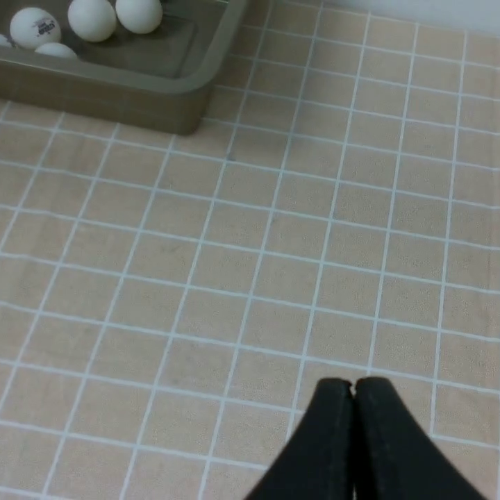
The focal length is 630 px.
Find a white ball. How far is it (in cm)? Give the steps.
Pixel: (92, 33)
Edge pixels: (69, 21), (115, 21)
Size in the image = 115 - 69 = 46 px
Real size ≈ 3.9 cm
Distance = focal length * real size / size in the image = 630 * 3.9 / 46 = 53.4 cm
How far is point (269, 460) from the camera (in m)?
0.418
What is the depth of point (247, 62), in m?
0.581
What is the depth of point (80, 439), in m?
0.415
